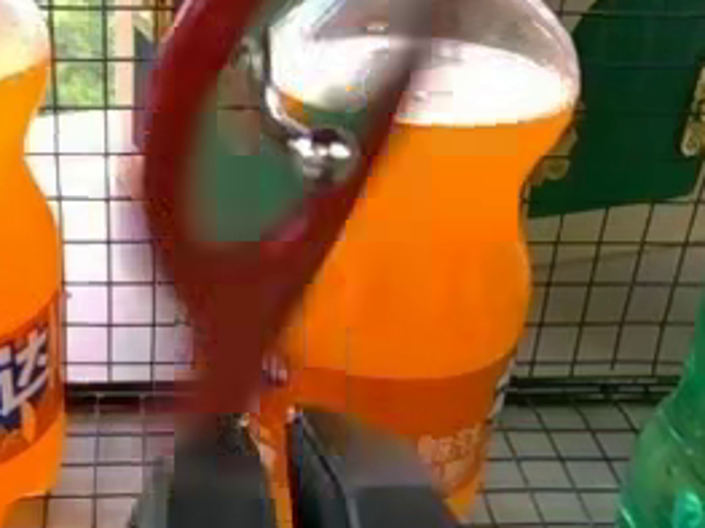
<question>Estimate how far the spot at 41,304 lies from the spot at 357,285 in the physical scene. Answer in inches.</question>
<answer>2.7in</answer>
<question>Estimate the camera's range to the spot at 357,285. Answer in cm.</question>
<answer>20.2cm</answer>
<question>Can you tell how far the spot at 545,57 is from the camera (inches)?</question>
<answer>7.9in</answer>
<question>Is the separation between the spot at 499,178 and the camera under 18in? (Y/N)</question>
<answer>Y</answer>
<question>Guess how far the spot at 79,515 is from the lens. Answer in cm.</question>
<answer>25.1cm</answer>
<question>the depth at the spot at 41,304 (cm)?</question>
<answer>21.9cm</answer>
